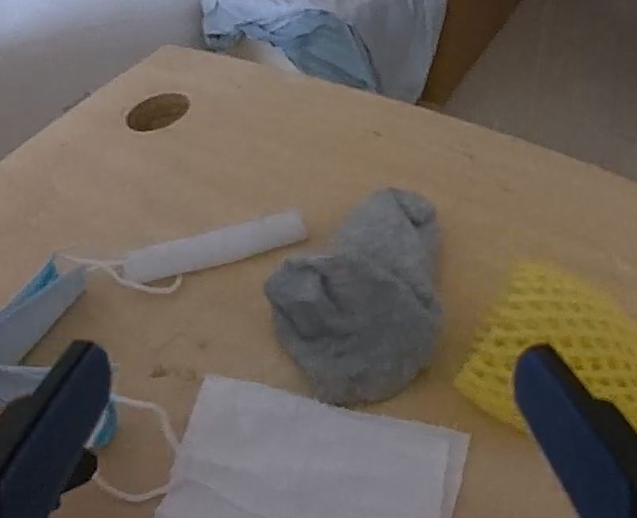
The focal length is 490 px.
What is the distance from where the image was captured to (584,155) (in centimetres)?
141.1

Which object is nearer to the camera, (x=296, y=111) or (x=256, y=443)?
(x=256, y=443)

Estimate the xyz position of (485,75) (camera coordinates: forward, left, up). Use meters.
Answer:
(1.727, -0.661, 0.705)

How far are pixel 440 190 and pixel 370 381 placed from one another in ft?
0.47

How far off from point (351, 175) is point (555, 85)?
175.8 cm

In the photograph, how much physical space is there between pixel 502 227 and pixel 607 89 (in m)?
1.86

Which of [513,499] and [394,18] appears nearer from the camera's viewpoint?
[513,499]

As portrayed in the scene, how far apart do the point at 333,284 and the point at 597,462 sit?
148 mm

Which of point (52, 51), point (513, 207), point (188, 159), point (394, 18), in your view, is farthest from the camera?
point (394, 18)

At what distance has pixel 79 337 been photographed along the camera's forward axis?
0.24m

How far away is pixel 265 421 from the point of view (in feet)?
0.68

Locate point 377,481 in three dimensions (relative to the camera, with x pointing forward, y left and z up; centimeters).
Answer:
(18.6, -2.4, -9.3)

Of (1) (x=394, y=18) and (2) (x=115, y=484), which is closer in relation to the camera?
(2) (x=115, y=484)

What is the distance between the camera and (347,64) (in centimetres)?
110.1

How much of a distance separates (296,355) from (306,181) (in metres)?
0.13

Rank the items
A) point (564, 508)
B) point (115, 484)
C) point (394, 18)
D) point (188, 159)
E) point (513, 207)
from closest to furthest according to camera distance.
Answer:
point (564, 508) < point (115, 484) < point (513, 207) < point (188, 159) < point (394, 18)

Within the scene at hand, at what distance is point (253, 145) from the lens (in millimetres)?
343

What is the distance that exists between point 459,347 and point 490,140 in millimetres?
170

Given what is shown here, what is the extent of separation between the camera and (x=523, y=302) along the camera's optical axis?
7.44 inches

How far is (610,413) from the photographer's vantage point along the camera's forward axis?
7.6 centimetres

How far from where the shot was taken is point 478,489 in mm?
185

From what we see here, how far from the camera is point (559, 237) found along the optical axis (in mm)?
268

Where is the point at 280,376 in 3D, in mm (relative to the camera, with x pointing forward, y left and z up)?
(228, 18, -57)
